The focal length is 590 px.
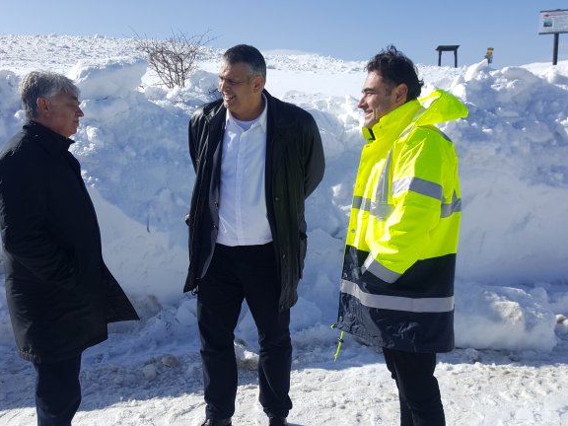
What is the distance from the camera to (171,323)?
470 cm

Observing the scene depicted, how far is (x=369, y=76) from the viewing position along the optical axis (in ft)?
8.56

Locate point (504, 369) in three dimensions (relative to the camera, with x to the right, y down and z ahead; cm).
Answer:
(149, 106, 407)

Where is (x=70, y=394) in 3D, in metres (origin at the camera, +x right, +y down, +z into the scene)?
(-0.96, 0.82, 2.64)

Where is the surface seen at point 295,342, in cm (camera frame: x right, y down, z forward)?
(8, 97, 445)

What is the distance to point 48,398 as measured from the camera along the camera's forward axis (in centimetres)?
258

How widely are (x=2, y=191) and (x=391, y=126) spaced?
5.31 feet

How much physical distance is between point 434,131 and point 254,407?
2013 mm

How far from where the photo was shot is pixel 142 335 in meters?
4.56

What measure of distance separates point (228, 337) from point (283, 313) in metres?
0.34

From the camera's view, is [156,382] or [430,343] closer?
[430,343]

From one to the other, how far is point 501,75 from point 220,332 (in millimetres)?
5206

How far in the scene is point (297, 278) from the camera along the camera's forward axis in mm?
3135

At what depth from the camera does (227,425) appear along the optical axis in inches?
128

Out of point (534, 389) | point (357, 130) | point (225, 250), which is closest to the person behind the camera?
point (225, 250)

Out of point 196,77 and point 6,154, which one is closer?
point 6,154

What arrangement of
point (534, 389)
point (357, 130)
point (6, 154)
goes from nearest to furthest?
point (6, 154), point (534, 389), point (357, 130)

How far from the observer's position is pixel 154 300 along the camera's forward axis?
508cm

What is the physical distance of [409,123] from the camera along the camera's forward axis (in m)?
2.48

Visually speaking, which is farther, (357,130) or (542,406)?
(357,130)

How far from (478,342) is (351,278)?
7.02 feet

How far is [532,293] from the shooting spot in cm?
515

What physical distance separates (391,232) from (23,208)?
147cm
